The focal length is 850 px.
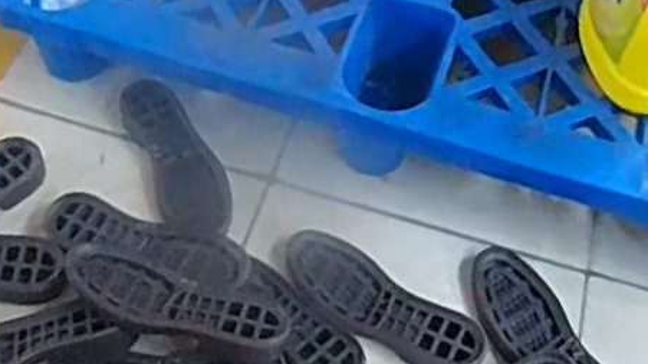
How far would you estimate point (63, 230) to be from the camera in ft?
3.193

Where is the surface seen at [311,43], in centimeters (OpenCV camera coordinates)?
(-1.6, -16.7, 102.6)

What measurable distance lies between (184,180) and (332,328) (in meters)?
0.272

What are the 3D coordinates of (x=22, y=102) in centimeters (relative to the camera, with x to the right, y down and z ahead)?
(-39.6, -10.4, 109.7)

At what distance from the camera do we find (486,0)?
1113mm

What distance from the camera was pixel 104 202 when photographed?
0.998 m

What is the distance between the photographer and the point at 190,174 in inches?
41.61

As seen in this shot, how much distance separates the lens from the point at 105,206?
995 mm

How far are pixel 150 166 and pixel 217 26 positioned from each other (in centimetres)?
19.5

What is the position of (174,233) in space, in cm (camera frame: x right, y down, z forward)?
(-17.3, 6.0, 97.8)

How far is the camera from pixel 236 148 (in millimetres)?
1105

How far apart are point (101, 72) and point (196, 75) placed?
190 mm

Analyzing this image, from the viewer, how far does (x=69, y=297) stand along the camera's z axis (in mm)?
936

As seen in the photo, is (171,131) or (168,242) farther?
(171,131)

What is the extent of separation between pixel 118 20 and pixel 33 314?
0.368m

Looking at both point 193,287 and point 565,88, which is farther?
point 565,88

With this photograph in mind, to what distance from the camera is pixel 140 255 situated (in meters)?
0.948

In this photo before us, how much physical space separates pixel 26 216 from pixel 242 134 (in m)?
0.297

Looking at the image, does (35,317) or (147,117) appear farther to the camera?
(147,117)

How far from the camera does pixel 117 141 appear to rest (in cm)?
108.8

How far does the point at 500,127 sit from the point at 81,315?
20.29 inches
